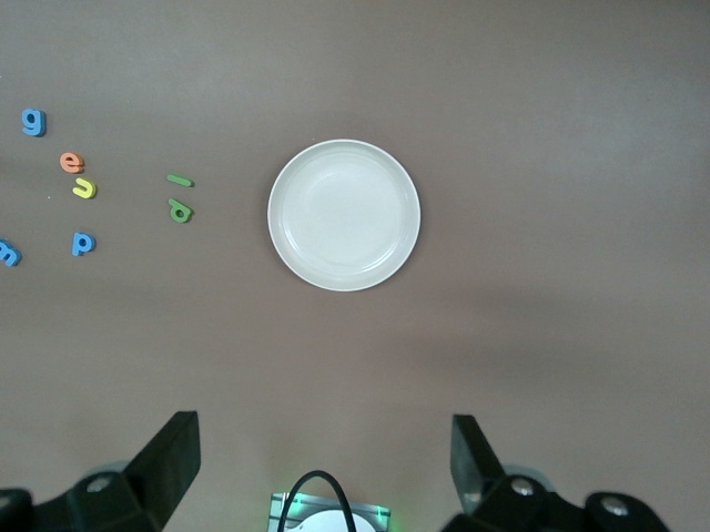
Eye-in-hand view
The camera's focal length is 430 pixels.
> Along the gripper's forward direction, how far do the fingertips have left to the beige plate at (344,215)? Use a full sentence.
The remaining forward travel before the fingers are even with the beige plate at (344,215) is 16.8 inches.
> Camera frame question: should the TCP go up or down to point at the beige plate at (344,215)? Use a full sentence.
The gripper, to aim squarely at the beige plate at (344,215), must move in the image up.
